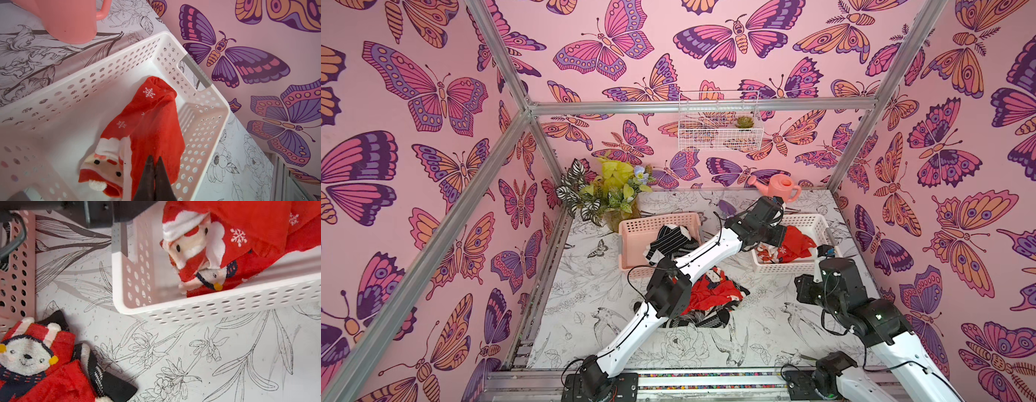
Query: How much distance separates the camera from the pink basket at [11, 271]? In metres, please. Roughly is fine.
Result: 0.36
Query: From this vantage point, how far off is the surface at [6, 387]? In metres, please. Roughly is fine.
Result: 0.29
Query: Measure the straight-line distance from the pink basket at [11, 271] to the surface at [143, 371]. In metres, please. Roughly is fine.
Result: 0.22
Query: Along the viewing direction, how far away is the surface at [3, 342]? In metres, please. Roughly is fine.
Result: 0.31
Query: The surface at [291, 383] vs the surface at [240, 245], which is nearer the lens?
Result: surface at [291, 383]
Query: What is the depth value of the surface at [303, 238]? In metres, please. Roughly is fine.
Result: 0.26
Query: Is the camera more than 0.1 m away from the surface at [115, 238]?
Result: yes
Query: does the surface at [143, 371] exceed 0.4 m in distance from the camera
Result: no
